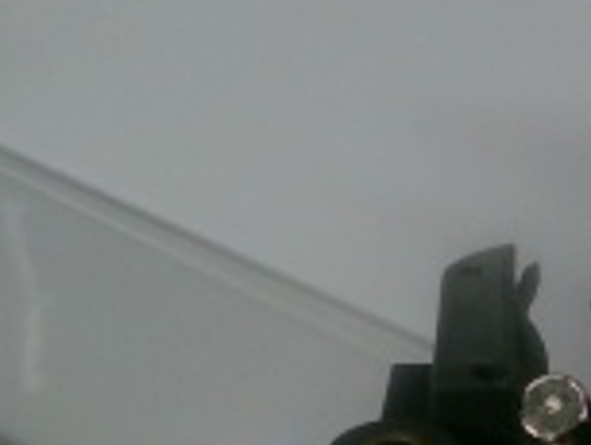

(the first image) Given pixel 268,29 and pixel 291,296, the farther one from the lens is pixel 268,29.
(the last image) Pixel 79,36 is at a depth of 0.27 metres.
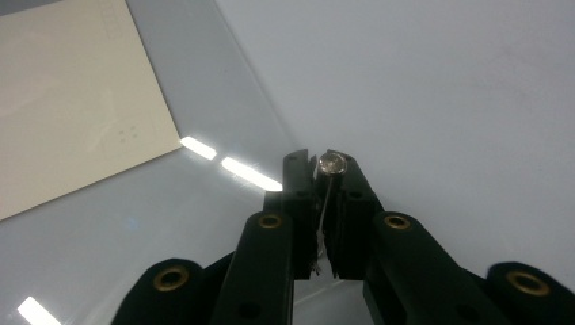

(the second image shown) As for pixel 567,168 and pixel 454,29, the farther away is pixel 454,29.
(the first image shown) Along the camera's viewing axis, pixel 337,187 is 0.19 metres out.
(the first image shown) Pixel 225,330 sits 0.18 metres from the camera.
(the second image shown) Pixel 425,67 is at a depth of 0.18 metres.
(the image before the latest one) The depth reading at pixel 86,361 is 0.19 metres.
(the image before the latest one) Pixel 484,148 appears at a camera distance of 0.18 metres.
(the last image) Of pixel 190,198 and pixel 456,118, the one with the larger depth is pixel 456,118.
